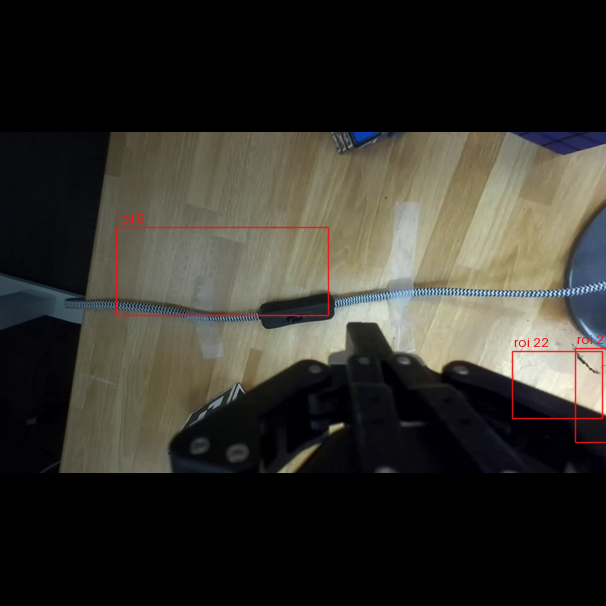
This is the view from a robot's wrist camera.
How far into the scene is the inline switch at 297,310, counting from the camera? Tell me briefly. The camera is 26 centimetres from the inline switch at 297,310.
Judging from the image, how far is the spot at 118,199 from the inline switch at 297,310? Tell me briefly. Best guess: 16 centimetres.
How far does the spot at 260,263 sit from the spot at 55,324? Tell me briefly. My estimate is 100 centimetres.
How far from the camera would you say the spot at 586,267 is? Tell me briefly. Approximately 27 centimetres.
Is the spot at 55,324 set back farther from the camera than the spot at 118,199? yes
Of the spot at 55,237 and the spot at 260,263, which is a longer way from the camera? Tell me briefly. The spot at 55,237 is the more distant one.
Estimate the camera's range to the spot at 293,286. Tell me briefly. The spot at 293,286 sits about 28 centimetres away.
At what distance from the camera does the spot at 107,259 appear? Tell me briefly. Its depth is about 28 centimetres.
